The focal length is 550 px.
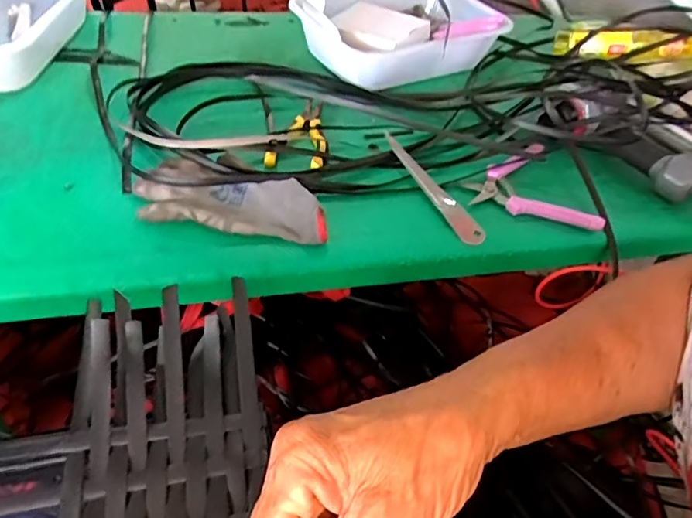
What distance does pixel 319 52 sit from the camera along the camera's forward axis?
2.492ft

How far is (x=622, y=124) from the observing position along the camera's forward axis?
0.650 m

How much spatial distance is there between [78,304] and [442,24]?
0.618 meters

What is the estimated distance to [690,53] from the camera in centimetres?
76.6

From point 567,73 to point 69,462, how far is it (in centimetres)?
67.5

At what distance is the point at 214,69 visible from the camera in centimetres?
69.6

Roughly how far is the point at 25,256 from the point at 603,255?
570mm

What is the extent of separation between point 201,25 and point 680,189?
2.307 ft

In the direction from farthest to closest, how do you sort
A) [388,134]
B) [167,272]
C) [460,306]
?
[460,306] → [388,134] → [167,272]

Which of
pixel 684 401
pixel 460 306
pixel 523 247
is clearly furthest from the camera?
pixel 460 306

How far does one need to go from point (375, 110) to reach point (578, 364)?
18.84 inches

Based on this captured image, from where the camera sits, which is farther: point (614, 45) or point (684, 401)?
point (614, 45)

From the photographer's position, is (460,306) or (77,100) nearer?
(77,100)

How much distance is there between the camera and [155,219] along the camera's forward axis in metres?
0.523

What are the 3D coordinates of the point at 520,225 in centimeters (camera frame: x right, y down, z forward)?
(18.3, -3.5, 57.4)

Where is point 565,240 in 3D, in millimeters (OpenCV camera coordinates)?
(228, -19, 570)

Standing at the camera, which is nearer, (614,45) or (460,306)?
(614,45)

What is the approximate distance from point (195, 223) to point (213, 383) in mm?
262

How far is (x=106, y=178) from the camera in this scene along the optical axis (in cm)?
57.0

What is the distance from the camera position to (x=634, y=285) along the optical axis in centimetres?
31.7

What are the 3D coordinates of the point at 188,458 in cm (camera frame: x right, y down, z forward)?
(-7.5, 9.5, 26.2)

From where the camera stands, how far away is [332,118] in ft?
2.218

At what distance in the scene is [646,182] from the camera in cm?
62.9
